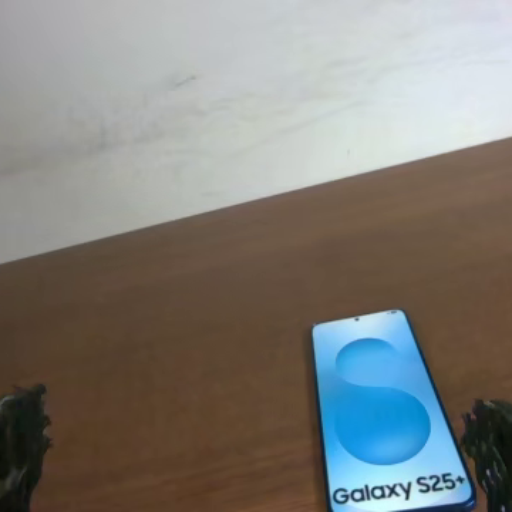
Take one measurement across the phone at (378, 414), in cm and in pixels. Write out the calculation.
Real size ≈ 7.4 cm
Edge pixels: (320, 420), (443, 408)
Size in the image = √((443 - 320)² + (420 - 408)²) = 124 px
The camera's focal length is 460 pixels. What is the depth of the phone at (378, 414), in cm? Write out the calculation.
Depth = focal length × real size / size in the image = 460 × 7.4 / 124 = 27.5 cm
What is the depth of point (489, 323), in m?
0.334
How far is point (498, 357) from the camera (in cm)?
30.6
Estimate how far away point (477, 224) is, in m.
0.451
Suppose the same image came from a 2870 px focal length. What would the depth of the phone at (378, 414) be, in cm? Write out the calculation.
Depth = focal length × real size / size in the image = 2870 × 7.4 / 124 = 171.3 cm
